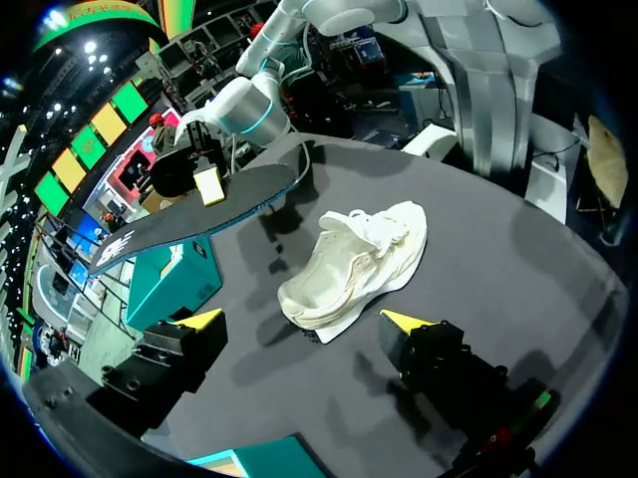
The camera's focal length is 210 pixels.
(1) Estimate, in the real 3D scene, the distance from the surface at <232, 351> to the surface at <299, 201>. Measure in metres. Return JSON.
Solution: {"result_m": 0.417}
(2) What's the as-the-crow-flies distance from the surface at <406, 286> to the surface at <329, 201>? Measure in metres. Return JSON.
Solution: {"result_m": 0.292}
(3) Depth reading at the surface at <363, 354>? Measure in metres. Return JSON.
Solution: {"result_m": 0.277}
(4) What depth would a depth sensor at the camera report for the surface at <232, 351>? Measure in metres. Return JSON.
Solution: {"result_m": 0.371}
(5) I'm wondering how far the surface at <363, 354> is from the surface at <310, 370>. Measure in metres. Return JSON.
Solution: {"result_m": 0.090}
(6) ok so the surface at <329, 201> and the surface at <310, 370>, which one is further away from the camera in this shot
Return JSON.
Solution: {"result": "surface at <329, 201>"}
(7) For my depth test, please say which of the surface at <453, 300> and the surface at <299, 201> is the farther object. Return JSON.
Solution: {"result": "surface at <299, 201>"}
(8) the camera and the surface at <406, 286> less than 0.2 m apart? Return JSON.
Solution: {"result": false}
